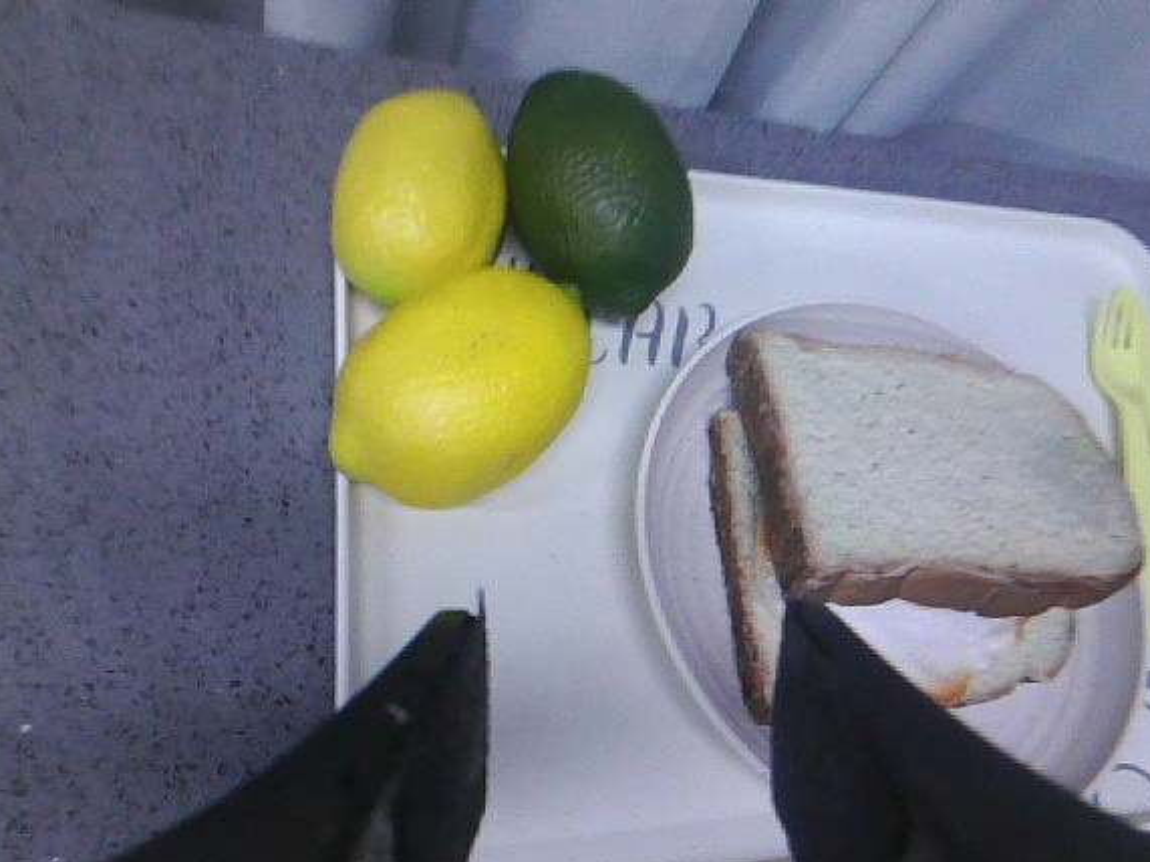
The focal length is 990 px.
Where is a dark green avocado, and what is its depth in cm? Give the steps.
Location: (599, 192)
Endpoints: (514, 123), (685, 261)
Size in the image = √((685 − 514)² + (261 − 123)²) = 220 px
True size ≈ 7.6 cm
Depth = focal length × true size ÷ size in the image = 990 × 7.6 ÷ 220 = 34.2 cm
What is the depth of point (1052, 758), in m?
0.36
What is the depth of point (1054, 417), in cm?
38.1
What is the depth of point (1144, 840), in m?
0.07
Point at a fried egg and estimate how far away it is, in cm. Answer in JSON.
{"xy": [981, 649], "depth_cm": 34.9}
